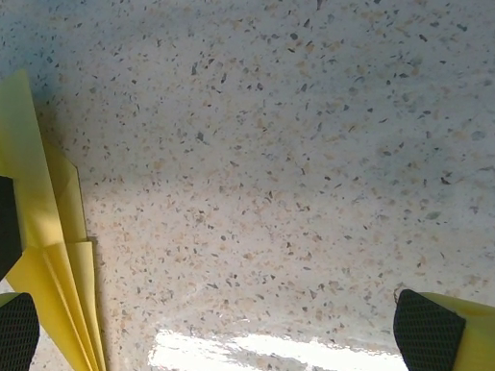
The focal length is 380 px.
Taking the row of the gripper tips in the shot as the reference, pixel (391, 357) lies below it.
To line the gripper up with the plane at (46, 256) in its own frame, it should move 0.091m to the left and 0.058m down.
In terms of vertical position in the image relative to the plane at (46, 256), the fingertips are further down.
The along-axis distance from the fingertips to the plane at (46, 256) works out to 0.093m.
